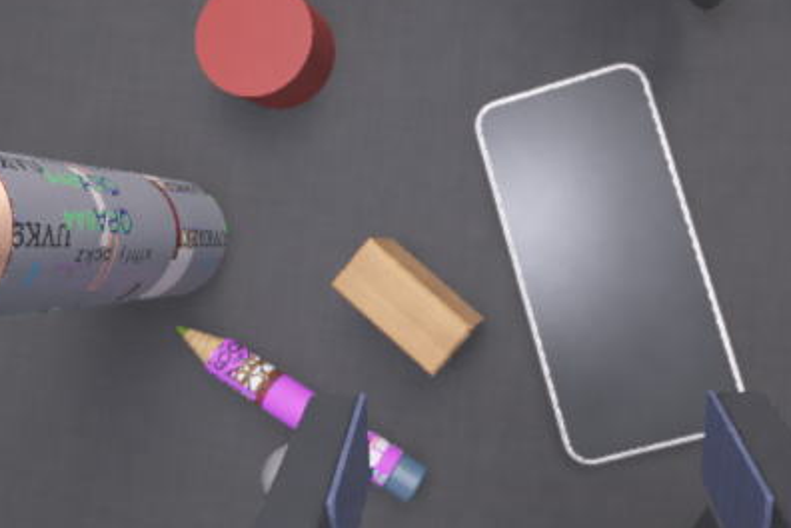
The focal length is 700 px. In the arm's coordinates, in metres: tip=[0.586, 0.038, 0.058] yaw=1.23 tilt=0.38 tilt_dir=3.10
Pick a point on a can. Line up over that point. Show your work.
Can: pixel (22, 237)
Where the gripper would land: (552, 346)
Gap right in the image ~ -0.148 m
Gap up in the image ~ 0.046 m
Image right, in the arm's axes = (cos(yaw), sin(yaw)) = (cos(1.23), sin(1.23)) = (0.334, 0.942)
Image up, in the arm's axes = (-sin(yaw), cos(yaw)) = (-0.942, 0.334)
Move = gap right * image right + gap up * image up = -0.148 * (0.334, 0.942) + 0.046 * (-0.942, 0.334) = (-0.093, -0.124) m
Goal = tip + move = (0.586, 0.038) + (-0.093, -0.124) = (0.493, -0.086) m
Distance to move = sqrt((-0.093)**2 + (-0.124)**2) = 0.155 m
Lined up already (within 0.02 m)? 0.155 >= 0.02, so no
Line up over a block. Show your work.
Block: pixel (406, 303)
Where the gripper would land: (552, 346)
Gap right in the image ~ -0.056 m
Gap up in the image ~ 0.020 m
Image right, in the arm's axes = (cos(yaw), sin(yaw)) = (cos(1.23), sin(1.23)) = (0.334, 0.942)
Image up, in the arm's axes = (-sin(yaw), cos(yaw)) = (-0.942, 0.334)
Move = gap right * image right + gap up * image up = -0.056 * (0.334, 0.942) + 0.020 * (-0.942, 0.334) = (-0.038, -0.046) m
Goal = tip + move = (0.586, 0.038) + (-0.038, -0.046) = (0.548, -0.008) m
Distance to move = sqrt((-0.038)**2 + (-0.046)**2) = 0.060 m
Lined up already (within 0.02 m)? 0.060 >= 0.02, so no
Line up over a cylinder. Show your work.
Cylinder: pixel (264, 43)
Where the gripper would land: (552, 346)
Gap right in the image ~ -0.120 m
Gap up in the image ~ 0.130 m
Image right, in the arm's axes = (cos(yaw), sin(yaw)) = (cos(1.23), sin(1.23)) = (0.334, 0.942)
Image up, in the arm's axes = (-sin(yaw), cos(yaw)) = (-0.942, 0.334)
Move = gap right * image right + gap up * image up = -0.120 * (0.334, 0.942) + 0.130 * (-0.942, 0.334) = (-0.163, -0.070) m
Goal = tip + move = (0.586, 0.038) + (-0.163, -0.070) = (0.423, -0.032) m
Distance to move = sqrt((-0.163)**2 + (-0.070)**2) = 0.177 m
Lined up already (within 0.02 m)? 0.177 >= 0.02, so no
